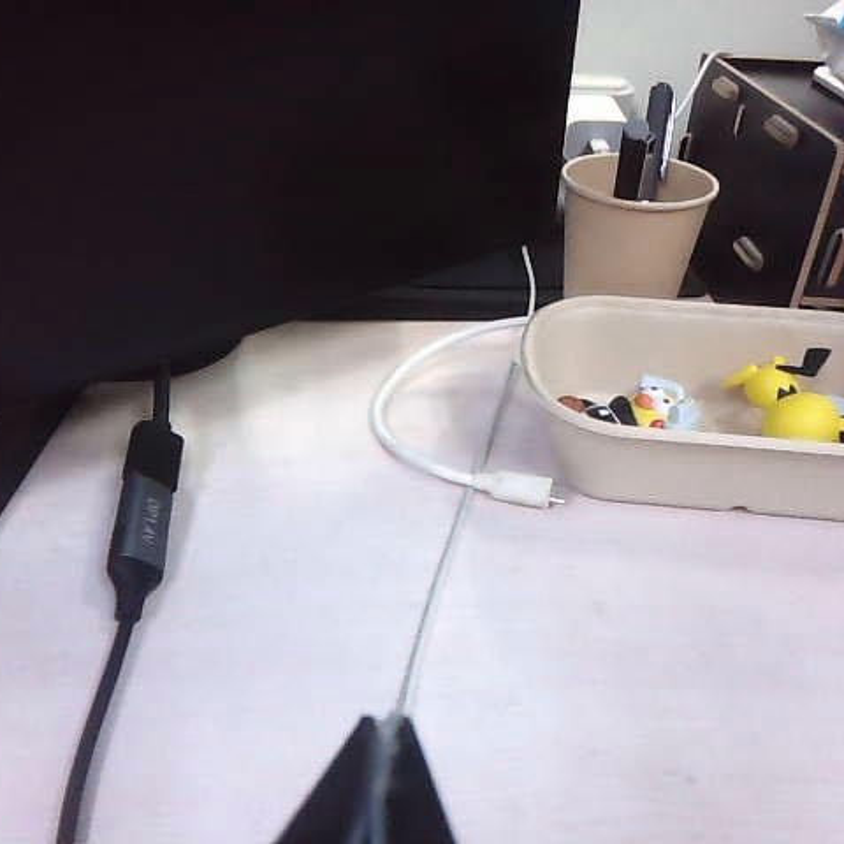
Which side of the fingers is the yellow-and-black doll on, and how far over, in m? Reply in plain English.
Roughly 0.152m to the right.

Check whether the orange beak sits less than 0.4m away from the jaw tips. Answer yes or no.
yes

Does the TCP fall short of the yellow-and-black doll after 0.1m along its heading? Answer yes or no.
yes

